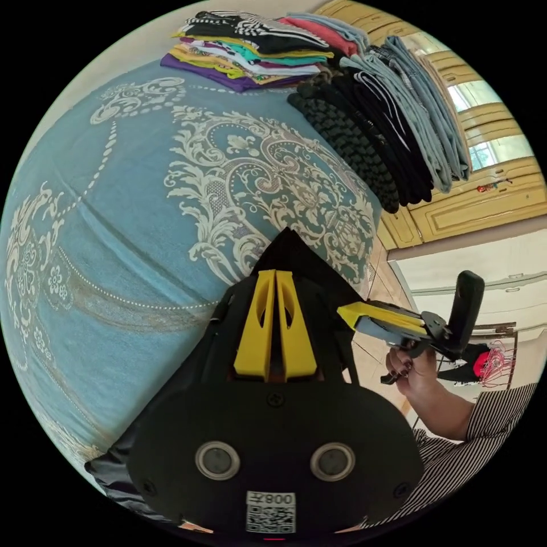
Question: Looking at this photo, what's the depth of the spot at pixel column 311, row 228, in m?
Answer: approx. 0.240 m

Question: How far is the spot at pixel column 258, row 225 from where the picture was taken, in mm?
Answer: approx. 203 mm

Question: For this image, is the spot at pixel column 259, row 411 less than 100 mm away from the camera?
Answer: yes

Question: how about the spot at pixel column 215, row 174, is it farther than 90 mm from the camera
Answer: yes

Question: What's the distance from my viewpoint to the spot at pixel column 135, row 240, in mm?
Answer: approx. 137 mm

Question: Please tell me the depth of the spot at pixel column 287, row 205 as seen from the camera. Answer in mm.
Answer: approx. 225 mm

